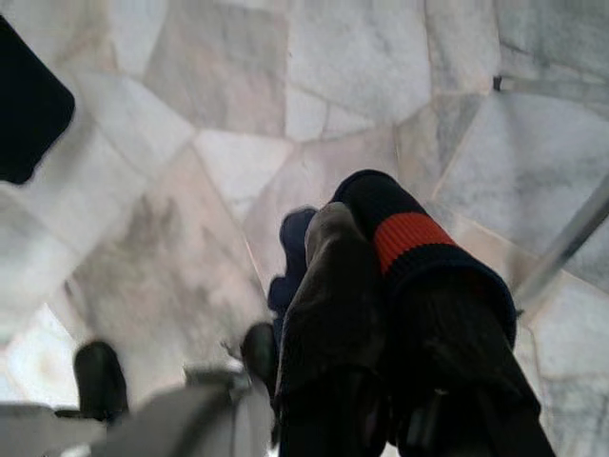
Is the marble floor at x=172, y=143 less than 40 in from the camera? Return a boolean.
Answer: true
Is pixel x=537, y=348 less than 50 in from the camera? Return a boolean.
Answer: true
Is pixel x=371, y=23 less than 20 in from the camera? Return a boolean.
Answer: false
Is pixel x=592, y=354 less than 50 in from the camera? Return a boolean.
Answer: true
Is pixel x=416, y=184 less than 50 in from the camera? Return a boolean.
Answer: true
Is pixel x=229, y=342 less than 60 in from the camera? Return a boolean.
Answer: true
